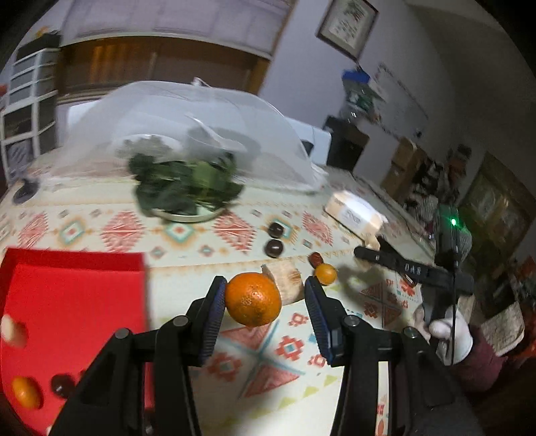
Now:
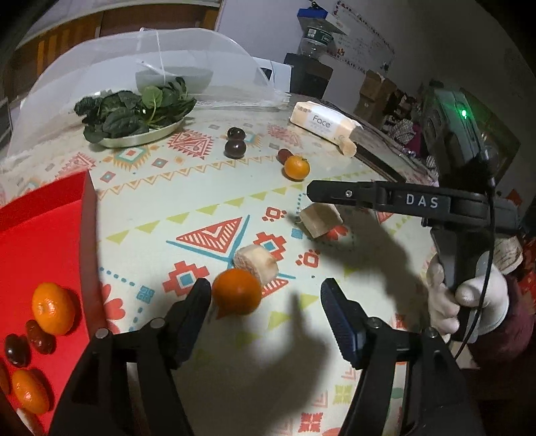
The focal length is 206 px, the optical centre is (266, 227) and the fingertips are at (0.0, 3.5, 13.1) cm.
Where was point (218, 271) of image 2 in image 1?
[249, 364]
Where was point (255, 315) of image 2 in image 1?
[271, 397]
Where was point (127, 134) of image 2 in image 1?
[177, 211]
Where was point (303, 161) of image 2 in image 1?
[332, 270]
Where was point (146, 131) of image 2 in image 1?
[195, 211]
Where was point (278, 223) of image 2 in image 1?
[300, 328]
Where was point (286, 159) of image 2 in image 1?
[318, 265]
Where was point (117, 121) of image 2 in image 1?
[169, 198]
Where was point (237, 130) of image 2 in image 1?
[276, 226]
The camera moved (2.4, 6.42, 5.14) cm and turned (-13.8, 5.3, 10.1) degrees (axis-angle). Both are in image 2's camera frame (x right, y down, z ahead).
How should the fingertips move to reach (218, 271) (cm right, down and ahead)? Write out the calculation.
Same point in image 1: (249, 364)
Lens distortion: too large to triangulate
Depth ≈ 15.8 cm
Right of the camera ≈ -3.8 cm
Down from the camera ≈ 3.5 cm
From the fingertips = (right, down, depth) - fingertips = (-3.8, 3.5, 15.8) - (0.0, 3.5, 13.1) = (-3.8, 0.0, 2.7) cm
If I closed now, would that point be between the fingertips? no
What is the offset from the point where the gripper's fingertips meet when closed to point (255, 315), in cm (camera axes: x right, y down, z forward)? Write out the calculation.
Same point in image 1: (271, 397)
Lens distortion: too large to triangulate
Depth ≈ 14.2 cm
Right of the camera ≈ -0.8 cm
Down from the camera ≈ 6.5 cm
From the fingertips = (right, down, depth) - fingertips = (-0.8, 6.5, 14.2) - (0.0, 3.5, 13.1) = (-0.8, 3.0, 1.1) cm
If I closed now, would that point be between the fingertips? no
